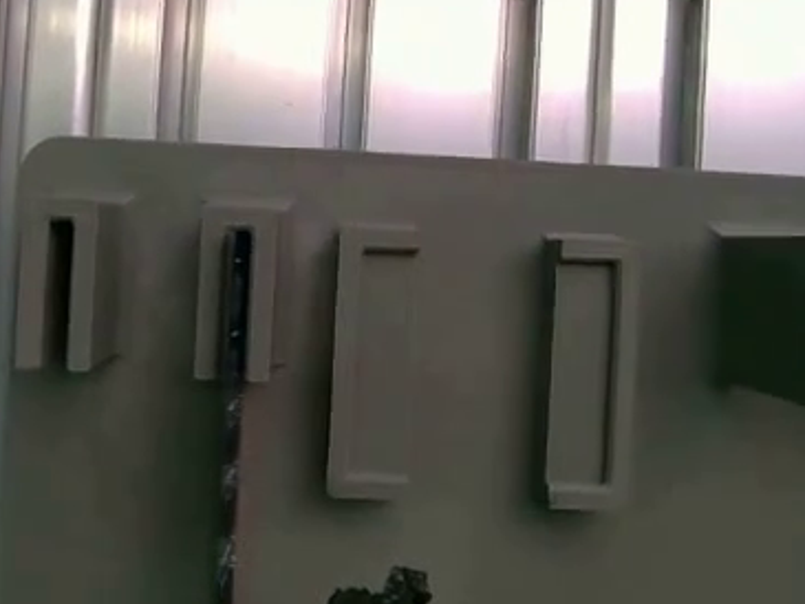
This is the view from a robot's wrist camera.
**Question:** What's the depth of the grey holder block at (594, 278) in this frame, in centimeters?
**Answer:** The depth is 19.0 centimeters.

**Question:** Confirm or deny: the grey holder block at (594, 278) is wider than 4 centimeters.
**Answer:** No

